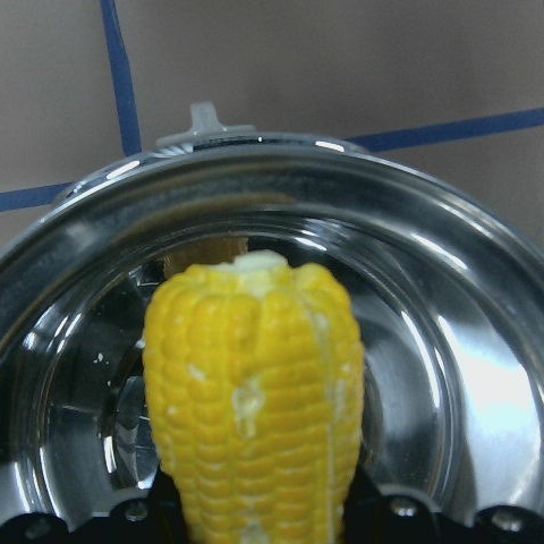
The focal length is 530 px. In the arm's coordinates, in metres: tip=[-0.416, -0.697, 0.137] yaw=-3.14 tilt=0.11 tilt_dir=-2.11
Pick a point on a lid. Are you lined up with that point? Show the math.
Lid: at (19, 418)
Where the gripper would land: (253, 462)
Offset right in the image ≈ -0.088 m
Offset up in the image ≈ -0.001 m
Image right, in the arm's axes = (cos(yaw), sin(yaw)) = (cos(-3.14), sin(-3.14)) = (-1.000, -0.002)
Image up, in the arm's axes = (-sin(yaw), cos(yaw)) = (0.002, -1.000)
Move = offset right × image right + offset up × image up = -0.088 × (-1.000, -0.002) + (-0.001) × (0.002, -1.000) = (0.088, 0.001) m
Goal = tip + move = (-0.416, -0.697) + (0.088, 0.001) = (-0.328, -0.696) m
Length of the move = √(0.088² + 0.001²) = 0.088 m
Lined up (within 0.02 m)? 0.088 ≥ 0.02, so no
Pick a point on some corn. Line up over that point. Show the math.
Corn: at (253, 350)
Where the gripper would land: (253, 462)
Offset right in the image ≈ -0.007 m
Offset up in the image ≈ 0.043 m
Image right, in the arm's axes = (cos(yaw), sin(yaw)) = (cos(-3.14), sin(-3.14)) = (-1.000, -0.002)
Image up, in the arm's axes = (-sin(yaw), cos(yaw)) = (0.002, -1.000)
Move = offset right × image right + offset up × image up = -0.007 × (-1.000, -0.002) + 0.043 × (0.002, -1.000) = (0.007, -0.043) m
Goal = tip + move = (-0.416, -0.697) + (0.007, -0.043) = (-0.409, -0.740) m
Length of the move = √(0.007² + (-0.043)²) = 0.044 m
Already lined up (within 0.02 m)? 0.044 ≥ 0.02, so no
